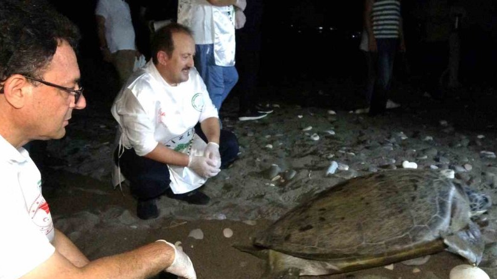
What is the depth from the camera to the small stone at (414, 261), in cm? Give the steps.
Edge pixels: (401, 263), (430, 256)
Real size across the view: about 13.8 cm
Apparent size = sqrt((430 - 401)^2 + (263 - 256)^2) = 30 px
Focal length: about 440 px
Distance from the camera = focal length * real size / apparent size = 440 * 13.8 / 30 = 202.4 cm
